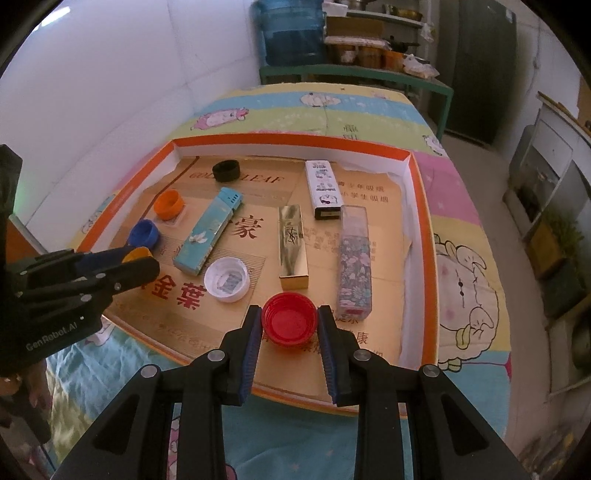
Q: What is the distance between the camera and the spot at (327, 196)? Reply in plain English.
A: The picture puts the spot at (327, 196) at a depth of 18.2cm.
Q: Compute the depth of the spot at (194, 230) in camera coordinates. Reply in plain English.
A: Along the camera's viewing axis, the spot at (194, 230) is 17.1cm out.
Q: How far is the spot at (201, 124) from me, looking through this camera? Reply in plain English.
A: Seen from the camera, the spot at (201, 124) lies at a depth of 36.3cm.
Q: I'm wondering how far the spot at (273, 76) is from the spot at (201, 124). Reply in plain English.
A: The spot at (201, 124) and the spot at (273, 76) sit about 69.9cm from each other.
